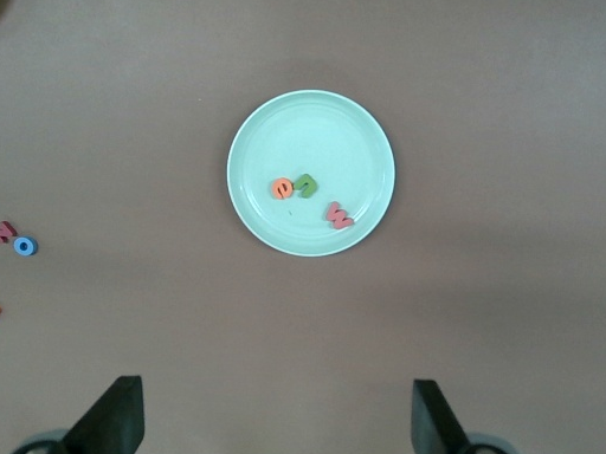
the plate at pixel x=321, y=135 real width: 198 mm.
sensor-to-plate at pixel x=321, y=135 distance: 548 mm.
